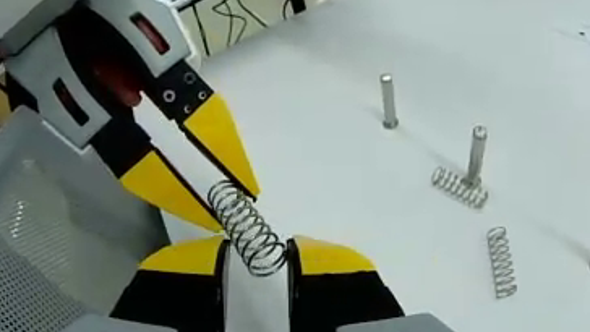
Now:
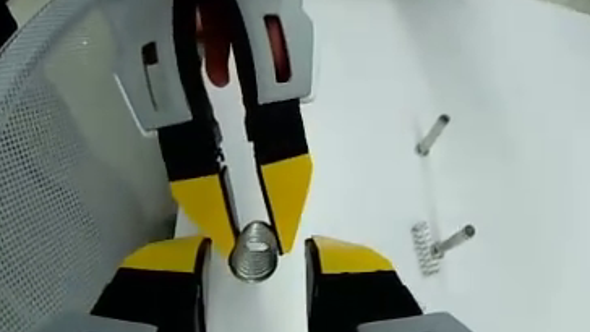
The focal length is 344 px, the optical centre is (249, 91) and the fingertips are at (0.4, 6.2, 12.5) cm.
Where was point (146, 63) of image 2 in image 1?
[60, 96]
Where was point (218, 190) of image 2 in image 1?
[164, 168]
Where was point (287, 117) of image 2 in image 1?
[183, 77]
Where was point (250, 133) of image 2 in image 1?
[167, 112]
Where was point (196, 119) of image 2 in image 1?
[116, 118]
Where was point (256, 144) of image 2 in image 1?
[176, 117]
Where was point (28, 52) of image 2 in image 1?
out of view
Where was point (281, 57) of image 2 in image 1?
[155, 38]
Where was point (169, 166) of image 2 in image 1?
[112, 167]
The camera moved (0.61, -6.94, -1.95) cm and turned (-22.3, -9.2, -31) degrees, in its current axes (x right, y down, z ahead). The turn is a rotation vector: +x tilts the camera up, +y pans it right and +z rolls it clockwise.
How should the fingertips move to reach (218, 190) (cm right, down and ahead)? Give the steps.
In image 1: (164, 168)
Lens distortion: small
With the camera's turn undone = (164, 168) rotated by (22.3, 9.2, 31) degrees = (227, -1)
Parallax in y = -1 - 190 = -191 px
Pixels from centre = -1 - 91 = -92 px
Depth = (focal length · move down - pixels from centre · move ahead) / parallax = (344 · (-6.94) - (-92) · (-1.95)) / (-191) = (-2387.36 - 179.4) / (-191) = -2566.76 / (-191) = 13.4 cm
Right of the camera = (x - centre x) · depth / focal length = (218 - 249) · 13.4 / 344 = -1.2 cm
Down from the camera = (y - centre y) · depth / focal length = (190 - 91) · 13.4 / 344 = 3.9 cm
From the fingertips = (right, down, depth) - fingertips = (-1.2, 3.9, 13.4) - (0.4, 6.2, 12.5) = (-1.6, -2.3, 0.9) cm
Is that point where the fingertips would close? no
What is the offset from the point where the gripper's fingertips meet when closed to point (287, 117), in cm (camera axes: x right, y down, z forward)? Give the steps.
In image 1: (183, 77)
Lens distortion: small
With the camera's turn undone = (183, 77) rotated by (22.3, 9.2, 31) degrees = (289, -80)
Parallax in y = -80 - 117 = -197 px
Pixels from centre = -80 - 91 = -171 px
Depth = (focal length · move down - pixels from centre · move ahead) / parallax = (344 · (-6.94) - (-171) · (-1.95)) / (-197) = (-2387.36 - 333.45) / (-197) = -2720.81 / (-197) = 13.8 cm
Right of the camera = (x - centre x) · depth / focal length = (287 - 249) · 13.8 / 344 = 1.5 cm
Down from the camera = (y - centre y) · depth / focal length = (117 - 91) · 13.8 / 344 = 1.0 cm
From the fingertips = (right, down, depth) - fingertips = (1.5, 1.0, 13.8) - (0.4, 6.2, 12.5) = (1.1, -5.2, 1.3) cm
Is that point where the fingertips would close? no
